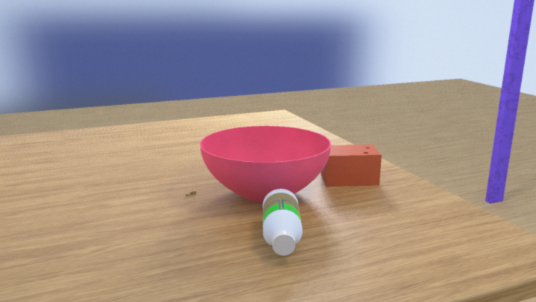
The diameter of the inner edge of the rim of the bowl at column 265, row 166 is 21.5 centimeters.
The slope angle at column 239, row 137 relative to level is 77°.
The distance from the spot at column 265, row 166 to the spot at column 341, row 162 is 20.2 centimeters.
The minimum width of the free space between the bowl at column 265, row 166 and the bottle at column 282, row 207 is 1.7 centimeters.
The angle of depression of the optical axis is 17°.
